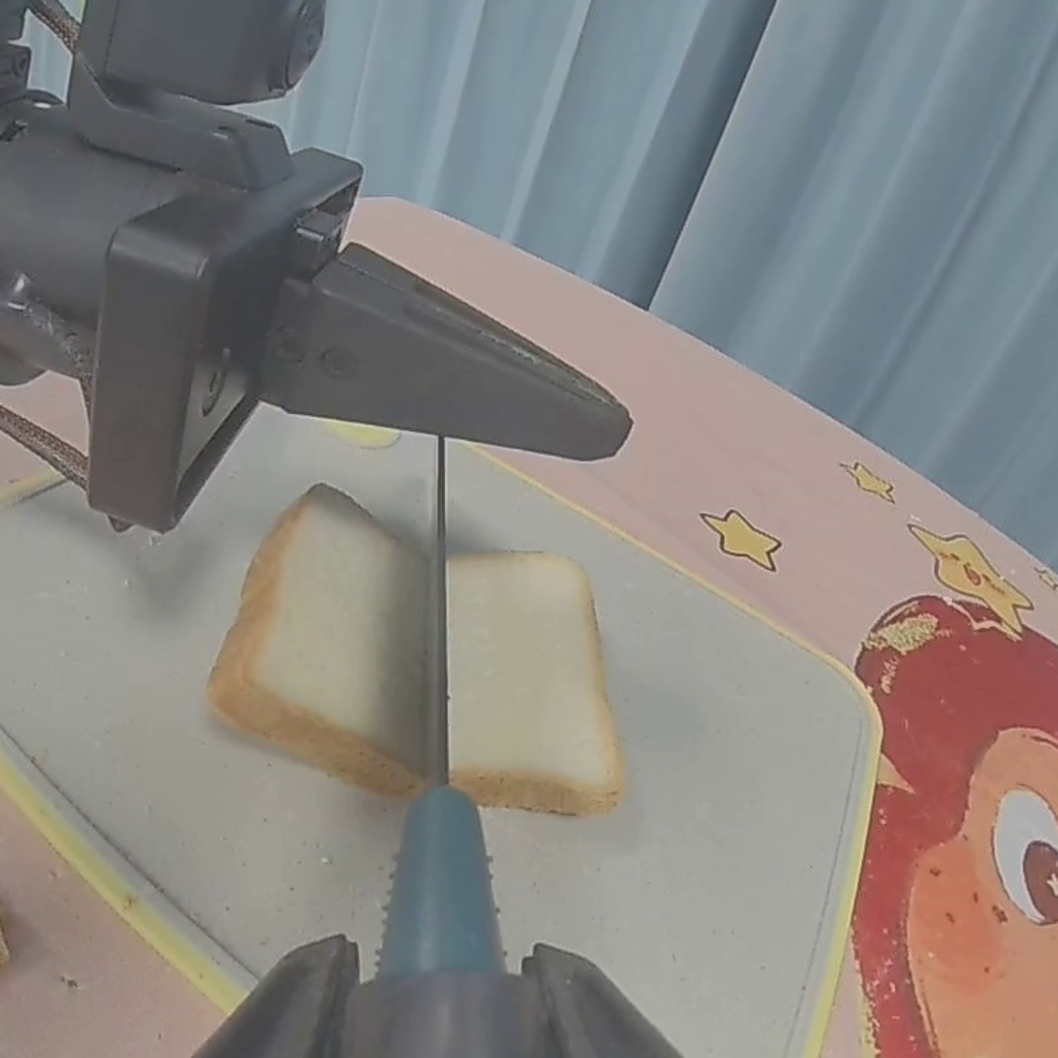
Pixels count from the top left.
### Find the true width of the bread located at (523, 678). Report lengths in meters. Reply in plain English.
The span of the bread located at (523, 678) from edge to edge is 0.038 meters.

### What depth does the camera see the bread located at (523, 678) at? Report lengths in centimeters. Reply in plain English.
Along the camera's viewing axis, the bread located at (523, 678) is 16.4 centimeters out.

